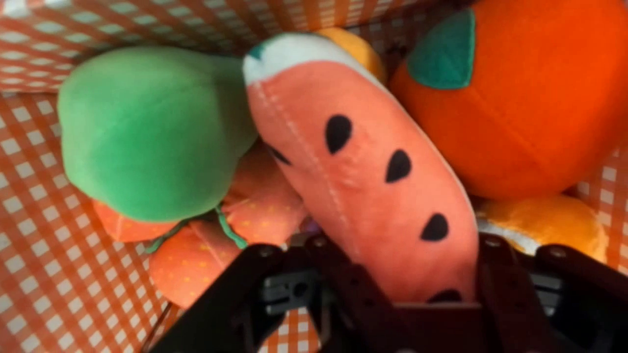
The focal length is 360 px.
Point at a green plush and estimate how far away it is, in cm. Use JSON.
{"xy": [157, 132], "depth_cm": 10.3}
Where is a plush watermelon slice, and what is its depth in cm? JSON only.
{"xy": [353, 162], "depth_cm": 10.5}
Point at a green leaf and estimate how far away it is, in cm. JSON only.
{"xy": [449, 56], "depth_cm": 11.1}
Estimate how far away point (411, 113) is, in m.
0.12
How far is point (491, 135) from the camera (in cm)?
11.0
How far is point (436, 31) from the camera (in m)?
0.12
